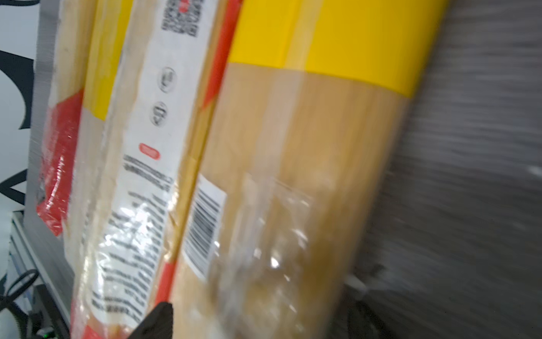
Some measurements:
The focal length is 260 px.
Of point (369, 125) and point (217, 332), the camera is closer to point (369, 125).
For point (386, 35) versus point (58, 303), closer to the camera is point (386, 35).
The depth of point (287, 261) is 8.2 centimetres.
